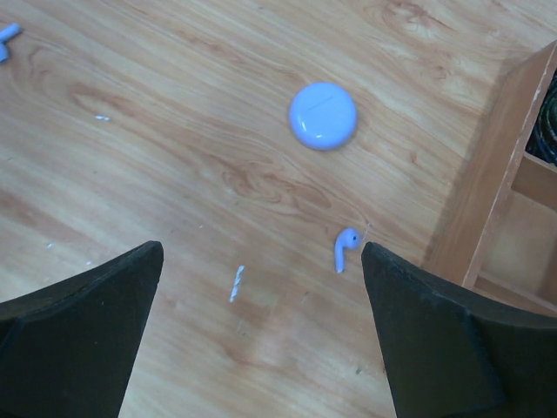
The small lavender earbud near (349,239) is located 110 millimetres from the end effector's fingertips.
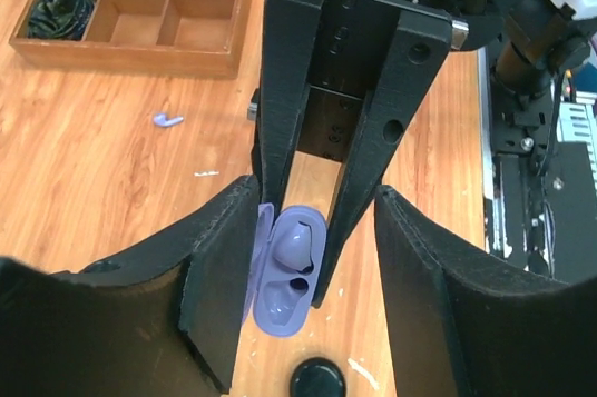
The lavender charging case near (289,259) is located 29 millimetres from the end effector's fingertips.
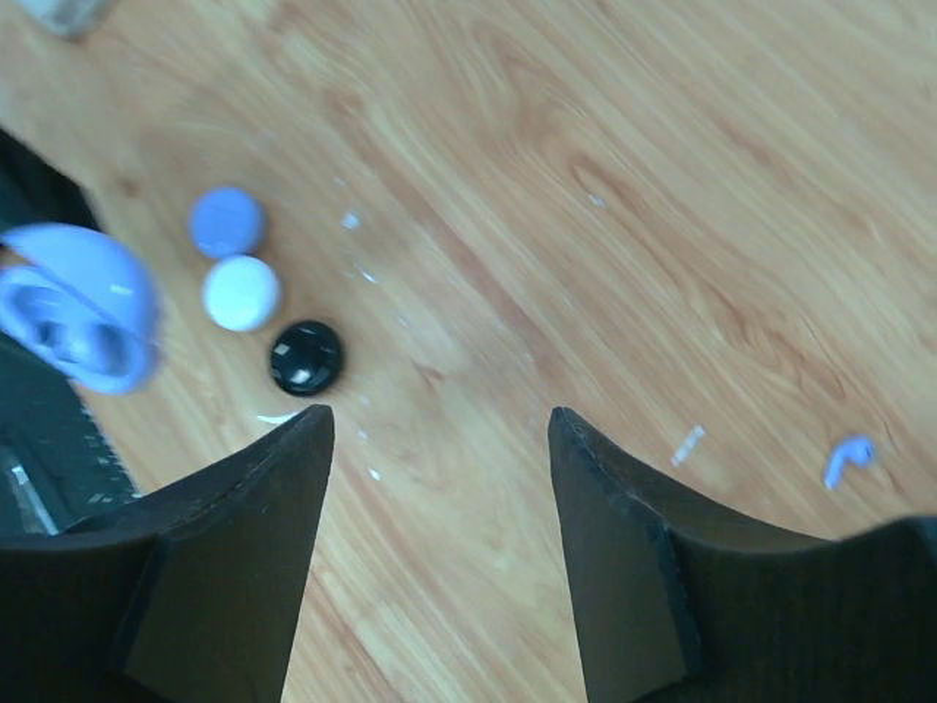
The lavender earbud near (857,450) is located 272 millimetres from the end effector's fingertips.
